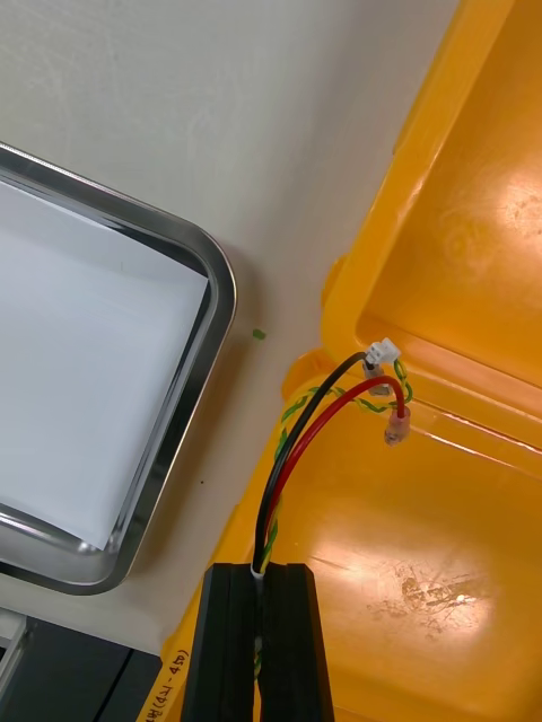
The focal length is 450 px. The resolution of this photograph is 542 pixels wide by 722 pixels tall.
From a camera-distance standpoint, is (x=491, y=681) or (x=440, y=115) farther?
(x=491, y=681)

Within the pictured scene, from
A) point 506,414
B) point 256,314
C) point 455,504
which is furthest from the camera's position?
point 455,504

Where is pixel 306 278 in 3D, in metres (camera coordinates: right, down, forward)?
(0.026, -0.047, 0.256)

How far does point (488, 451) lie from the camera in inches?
8.79

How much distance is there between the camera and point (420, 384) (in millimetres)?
207

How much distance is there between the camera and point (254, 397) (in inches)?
11.06

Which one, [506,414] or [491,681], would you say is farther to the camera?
[491,681]

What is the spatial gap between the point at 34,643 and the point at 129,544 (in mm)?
409

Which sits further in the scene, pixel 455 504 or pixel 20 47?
pixel 455 504

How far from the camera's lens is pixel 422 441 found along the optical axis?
287 mm

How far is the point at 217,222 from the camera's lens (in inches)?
9.76

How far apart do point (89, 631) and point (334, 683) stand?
0.199 meters

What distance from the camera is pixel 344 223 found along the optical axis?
9.71 inches

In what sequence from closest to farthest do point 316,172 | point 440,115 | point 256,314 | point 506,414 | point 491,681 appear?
point 440,115 < point 506,414 < point 316,172 < point 256,314 < point 491,681

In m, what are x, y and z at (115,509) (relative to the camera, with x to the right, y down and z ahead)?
(-0.100, 0.103, 0.306)

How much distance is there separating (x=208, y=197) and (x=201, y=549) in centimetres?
23.8

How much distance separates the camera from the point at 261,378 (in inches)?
10.89

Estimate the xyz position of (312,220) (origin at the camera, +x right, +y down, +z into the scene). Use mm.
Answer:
(28, -78, 246)

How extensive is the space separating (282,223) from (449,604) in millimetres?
299

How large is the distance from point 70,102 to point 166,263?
0.313 feet

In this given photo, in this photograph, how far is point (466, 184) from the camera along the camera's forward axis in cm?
23.8

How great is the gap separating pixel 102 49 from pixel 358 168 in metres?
0.144

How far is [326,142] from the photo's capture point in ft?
0.767
